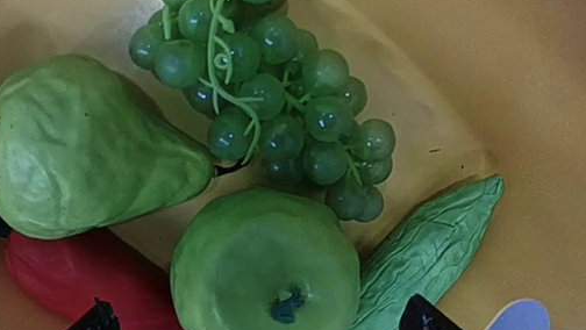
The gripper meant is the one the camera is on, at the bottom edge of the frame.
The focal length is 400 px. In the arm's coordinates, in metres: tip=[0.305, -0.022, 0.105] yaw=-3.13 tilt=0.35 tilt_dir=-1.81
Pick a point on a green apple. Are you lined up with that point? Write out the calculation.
Green apple: pixel (263, 279)
Going straight down, the gripper lands at: (251, 278)
Gap right in the picture ≈ 0.004 m
Gap up in the picture ≈ -0.001 m
Picture right, in the arm's axes = (cos(yaw), sin(yaw)) = (cos(-3.13), sin(-3.13)) = (-1.000, -0.012)
Picture up, in the arm's axes = (-sin(yaw), cos(yaw)) = (0.012, -1.000)
Move = gap right × picture right + gap up × picture up = 0.004 × (-1.000, -0.012) + (-0.001) × (0.012, -1.000) = (-0.004, 0.001) m
Goal = tip + move = (0.305, -0.022) + (-0.004, 0.001) = (0.301, -0.021) m
Length of the move = √((-0.004)² + 0.001²) = 0.004 m
Lined up (within 0.02 m)? 0.004 < 0.02, so yes
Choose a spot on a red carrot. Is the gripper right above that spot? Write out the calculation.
Red carrot: pixel (63, 278)
Going straight down, the gripper lands at: (251, 278)
Gap right in the picture ≈ -0.074 m
Gap up in the picture ≈ -0.014 m
Picture right, in the arm's axes = (cos(yaw), sin(yaw)) = (cos(-3.13), sin(-3.13)) = (-1.000, -0.012)
Picture up, in the arm's axes = (-sin(yaw), cos(yaw)) = (0.012, -1.000)
Move = gap right × picture right + gap up × picture up = -0.074 × (-1.000, -0.012) + (-0.014) × (0.012, -1.000) = (0.074, 0.015) m
Goal = tip + move = (0.305, -0.022) + (0.074, 0.015) = (0.379, -0.007) m
Length of the move = √(0.074² + 0.015²) = 0.076 m
Lined up (within 0.02 m)? 0.076 ≥ 0.02, so no
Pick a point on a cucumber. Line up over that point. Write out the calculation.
Cucumber: pixel (422, 255)
Going straight down, the gripper lands at: (251, 278)
Gap right in the picture ≈ 0.080 m
Gap up in the picture ≈ -0.017 m (measured in the arm's xy plane; from this camera angle, the point appears above the landing spot)
Picture right, in the arm's axes = (cos(yaw), sin(yaw)) = (cos(-3.13), sin(-3.13)) = (-1.000, -0.012)
Picture up, in the arm's axes = (-sin(yaw), cos(yaw)) = (0.012, -1.000)
Move = gap right × picture right + gap up × picture up = 0.080 × (-1.000, -0.012) + (-0.017) × (0.012, -1.000) = (-0.080, 0.016) m
Goal = tip + move = (0.305, -0.022) + (-0.080, 0.016) = (0.225, -0.006) m
Length of the move = √((-0.080)² + 0.016²) = 0.082 m
Lined up to begin with (within 0.02 m)? 0.082 ≥ 0.02, so no
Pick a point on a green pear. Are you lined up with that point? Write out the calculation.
Green pear: pixel (76, 148)
Going straight down, the gripper lands at: (251, 278)
Gap right in the picture ≈ -0.051 m
Gap up in the picture ≈ 0.044 m
Picture right, in the arm's axes = (cos(yaw), sin(yaw)) = (cos(-3.13), sin(-3.13)) = (-1.000, -0.012)
Picture up, in the arm's axes = (-sin(yaw), cos(yaw)) = (0.012, -1.000)
Move = gap right × picture right + gap up × picture up = -0.051 × (-1.000, -0.012) + 0.044 × (0.012, -1.000) = (0.052, -0.043) m
Goal = tip + move = (0.305, -0.022) + (0.052, -0.043) = (0.357, -0.065) m
Length of the move = √(0.052² + (-0.043)²) = 0.067 m
Lined up (within 0.02 m)? 0.067 ≥ 0.02, so no
